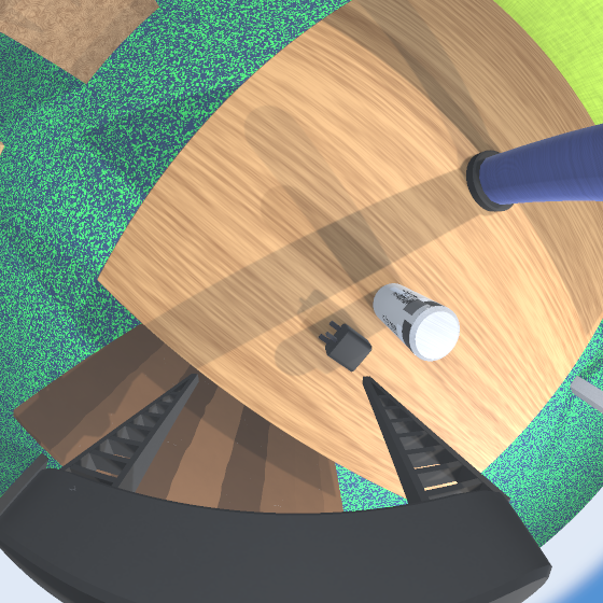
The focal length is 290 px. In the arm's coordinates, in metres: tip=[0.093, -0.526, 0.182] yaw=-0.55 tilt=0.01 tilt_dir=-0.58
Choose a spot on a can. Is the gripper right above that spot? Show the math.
Can: pixel (417, 321)
Going straight down, the gripper lands at: (287, 299)
Error right in the image ≈ 0.115 m
Error up in the image ≈ 0.008 m (measured parallel to the ground, though from here the point appears below the landing spot)
Image right, in the arm's axes = (cos(yaw), sin(yaw)) = (cos(-0.55), sin(-0.55)) = (0.853, -0.523)
Image up, in the arm's axes = (-sin(yaw), cos(yaw)) = (0.523, 0.853)
Move = error right * image right + error up * image up = 0.115 * (0.853, -0.523) + 0.008 * (0.523, 0.853) = (0.102, -0.053) m
Goal = tip + move = (0.093, -0.526) + (0.102, -0.053) = (0.195, -0.579) m
Distance to move = sqrt(0.102^2 + (-0.053)^2) = 0.115 m
Lined up (within 0.02 m)? 0.115 >= 0.02, so no
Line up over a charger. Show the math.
Charger: pixel (346, 346)
Going straight down, the gripper lands at: (287, 299)
Error right in the image ≈ 0.070 m
Error up in the image ≈ -0.052 m
Image right, in the arm's axes = (cos(yaw), sin(yaw)) = (cos(-0.55), sin(-0.55)) = (0.853, -0.523)
Image up, in the arm's axes = (-sin(yaw), cos(yaw)) = (0.523, 0.853)
Move = error right * image right + error up * image up = 0.070 * (0.853, -0.523) + (-0.052) * (0.523, 0.853) = (0.033, -0.081) m
Goal = tip + move = (0.093, -0.526) + (0.033, -0.081) = (0.126, -0.607) m
Distance to move = sqrt(0.033^2 + (-0.081)^2) = 0.087 m
Lined up to begin with (within 0.02 m)? 0.087 >= 0.02, so no
